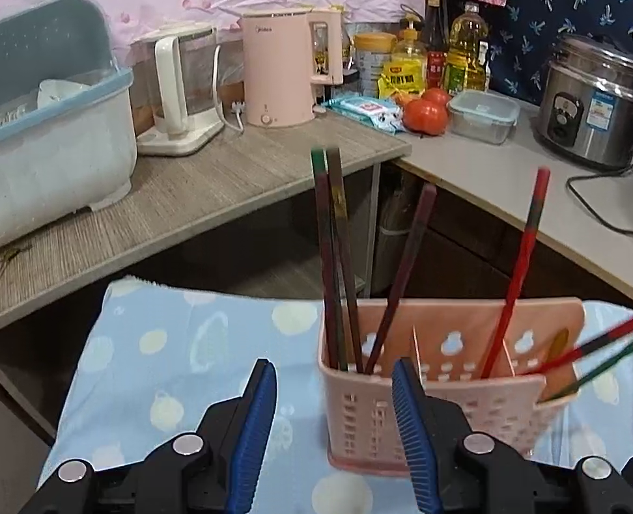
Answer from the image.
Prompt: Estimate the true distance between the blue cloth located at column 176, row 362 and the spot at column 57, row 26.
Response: 55 centimetres

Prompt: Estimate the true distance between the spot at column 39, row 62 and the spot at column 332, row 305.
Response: 64 centimetres

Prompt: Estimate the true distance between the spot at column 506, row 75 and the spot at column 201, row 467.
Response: 131 centimetres

